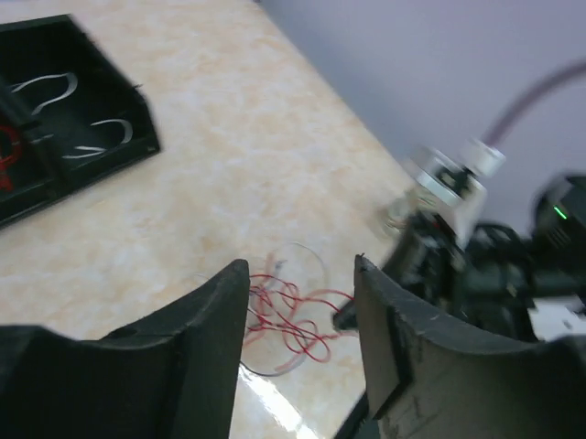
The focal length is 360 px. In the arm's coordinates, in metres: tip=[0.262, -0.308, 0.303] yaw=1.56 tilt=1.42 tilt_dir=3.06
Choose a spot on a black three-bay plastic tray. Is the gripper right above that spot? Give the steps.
Black three-bay plastic tray: pixel (76, 123)
Where the gripper would land: (179, 363)
Offset right in the image ~ -0.172 m
Offset up in the image ~ 0.258 m
Image right, in the arm's axes = (cos(yaw), sin(yaw)) = (cos(1.56), sin(1.56)) = (0.011, 1.000)
Image up, in the arm's axes = (-sin(yaw), cos(yaw)) = (-1.000, 0.011)
Move = offset right * image right + offset up * image up = -0.172 * (0.011, 1.000) + 0.258 * (-1.000, 0.011) = (-0.260, -0.169) m
Target = tip + move = (0.262, -0.308) + (-0.260, -0.169) = (0.002, -0.477) m
Length of the move = sqrt((-0.260)**2 + (-0.169)**2) = 0.310 m
Lined up (within 0.02 m)? 0.310 >= 0.02, so no
